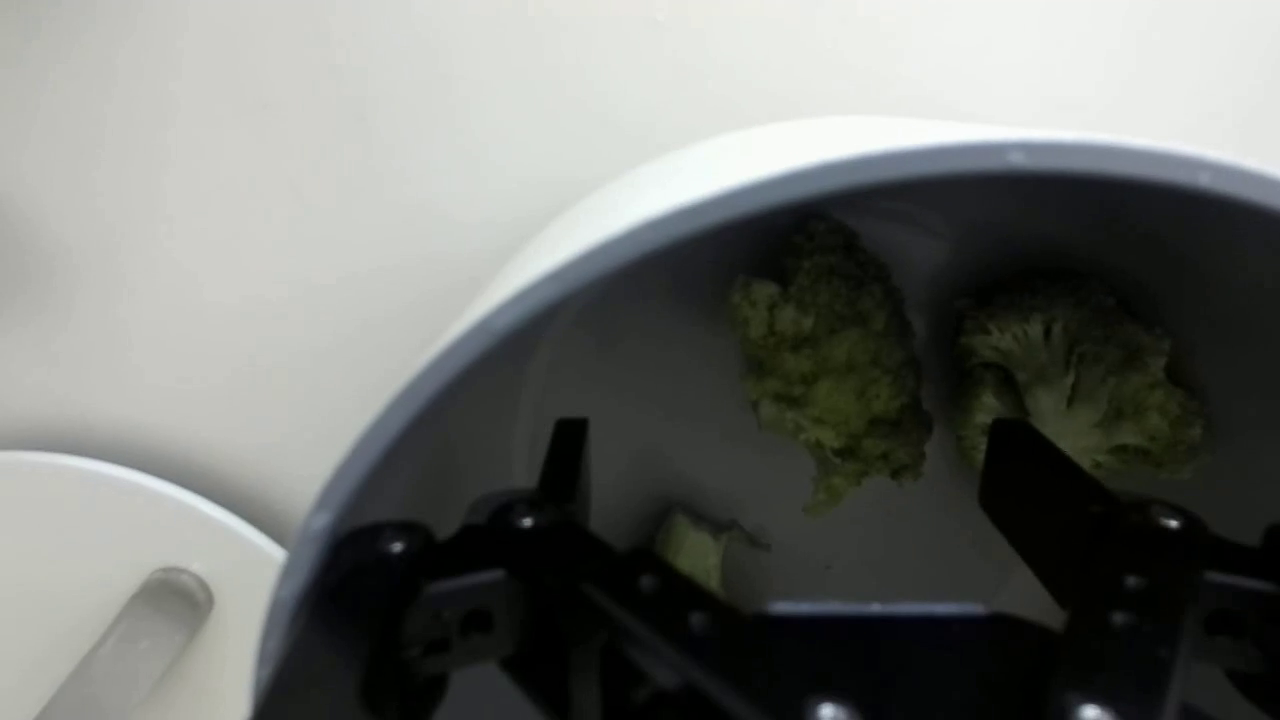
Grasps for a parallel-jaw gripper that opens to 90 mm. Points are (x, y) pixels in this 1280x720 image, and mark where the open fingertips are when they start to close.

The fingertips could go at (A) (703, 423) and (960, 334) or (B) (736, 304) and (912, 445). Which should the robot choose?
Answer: A

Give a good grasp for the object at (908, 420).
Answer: [[713, 415], [947, 337]]

